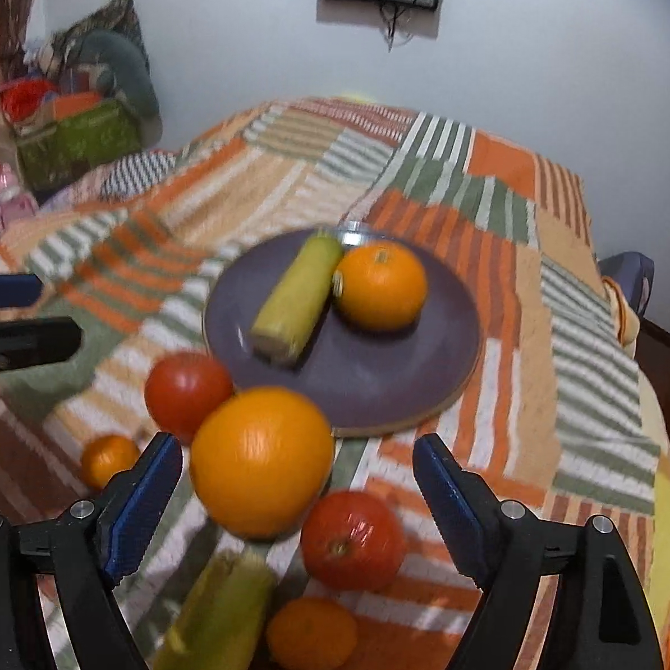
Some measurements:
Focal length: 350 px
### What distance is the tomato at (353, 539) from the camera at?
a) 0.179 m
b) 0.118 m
b

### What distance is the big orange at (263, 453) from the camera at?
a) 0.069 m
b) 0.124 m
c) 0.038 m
b

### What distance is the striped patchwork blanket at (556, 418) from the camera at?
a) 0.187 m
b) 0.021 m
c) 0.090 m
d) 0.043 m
a

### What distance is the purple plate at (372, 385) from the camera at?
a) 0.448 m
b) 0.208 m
b

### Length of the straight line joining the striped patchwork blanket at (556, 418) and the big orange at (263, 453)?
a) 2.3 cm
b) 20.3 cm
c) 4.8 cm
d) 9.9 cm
b

